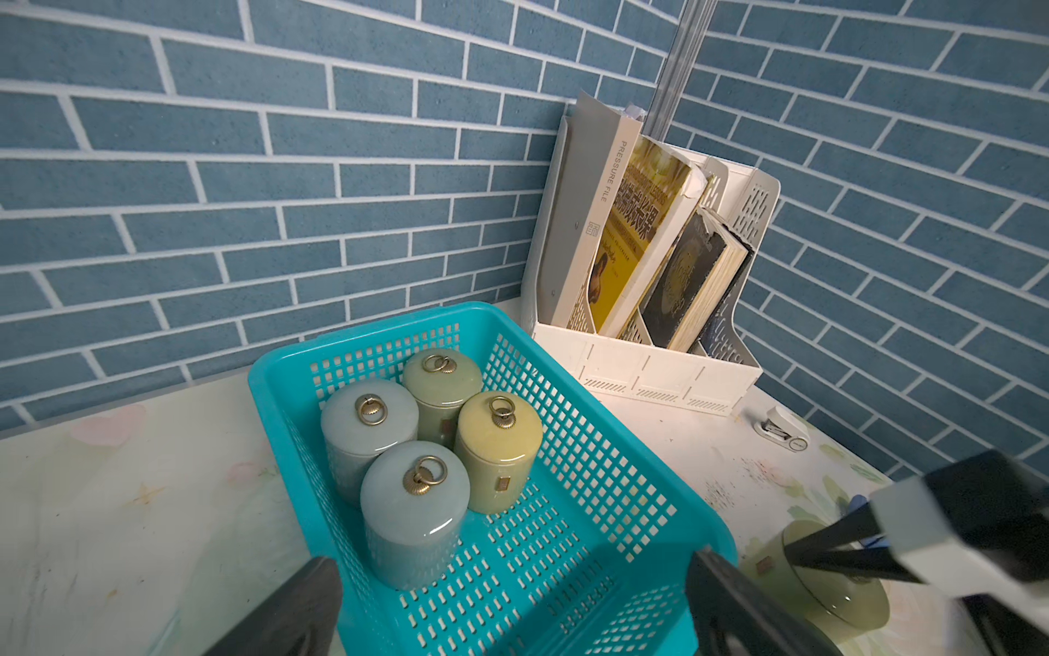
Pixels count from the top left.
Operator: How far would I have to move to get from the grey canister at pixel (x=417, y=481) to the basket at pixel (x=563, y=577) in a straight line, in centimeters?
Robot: 17.4 cm
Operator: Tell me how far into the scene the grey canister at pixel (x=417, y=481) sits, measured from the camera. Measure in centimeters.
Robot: 26.7 cm
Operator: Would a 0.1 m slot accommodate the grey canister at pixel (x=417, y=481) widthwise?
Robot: Yes
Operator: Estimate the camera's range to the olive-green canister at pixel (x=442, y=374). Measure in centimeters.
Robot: 36.0 cm
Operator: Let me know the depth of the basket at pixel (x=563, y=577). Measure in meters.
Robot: 0.340 m
